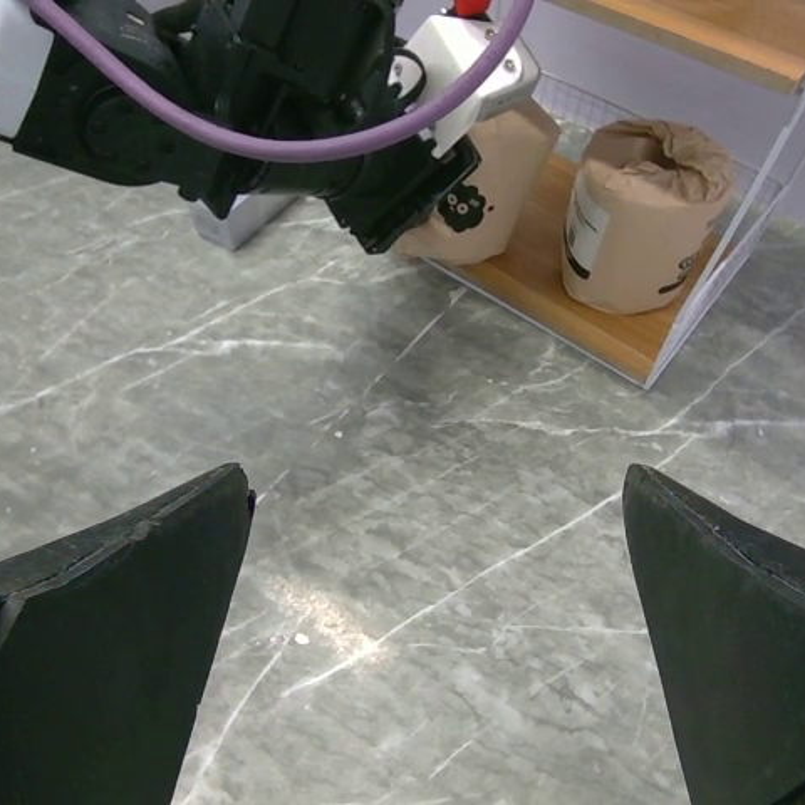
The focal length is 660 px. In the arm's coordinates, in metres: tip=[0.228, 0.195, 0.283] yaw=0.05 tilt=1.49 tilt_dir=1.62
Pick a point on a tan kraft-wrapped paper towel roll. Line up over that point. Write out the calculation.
Tan kraft-wrapped paper towel roll: pixel (654, 180)
Spot straight below the gripper: (431, 710)
Error right in the image ≈ 0.142 m
Error up in the image ≈ 0.308 m
Image right, in the arm's axes = (cos(yaw), sin(yaw)) = (cos(0.05), sin(0.05)) = (0.999, 0.050)
Image up, in the arm's axes = (-sin(yaw), cos(yaw)) = (-0.050, 0.999)
Move = error right × image right + error up × image up = 0.142 × (0.999, 0.050) + 0.308 × (-0.050, 0.999) = (0.126, 0.315) m
New position = tip + move = (0.228, 0.195) + (0.126, 0.315) = (0.354, 0.510) m
Length of the move = √(0.126² + 0.315²) = 0.339 m
Lined up to begin with (within 0.02 m)? 0.339 ≥ 0.02, so no
